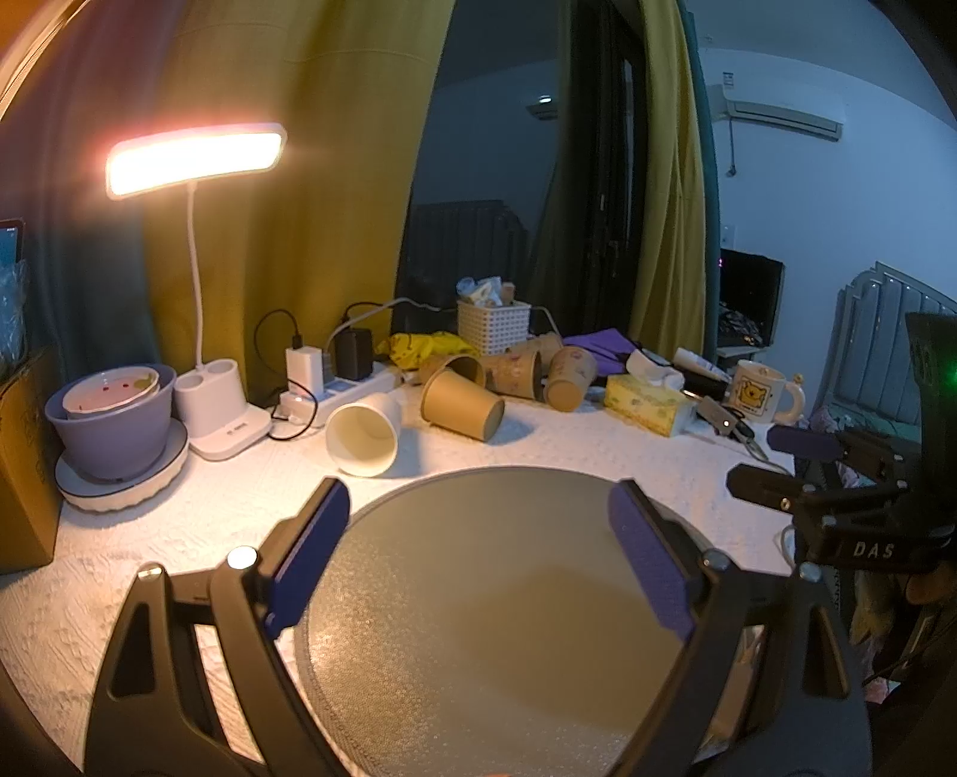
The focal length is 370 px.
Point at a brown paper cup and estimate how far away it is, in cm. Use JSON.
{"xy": [461, 404], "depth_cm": 39.4}
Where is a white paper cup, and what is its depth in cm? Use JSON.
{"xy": [363, 441], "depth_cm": 33.6}
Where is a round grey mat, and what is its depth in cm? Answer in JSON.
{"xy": [495, 603], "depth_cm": 20.1}
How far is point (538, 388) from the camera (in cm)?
50.6
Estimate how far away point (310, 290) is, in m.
0.426
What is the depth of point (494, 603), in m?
0.201
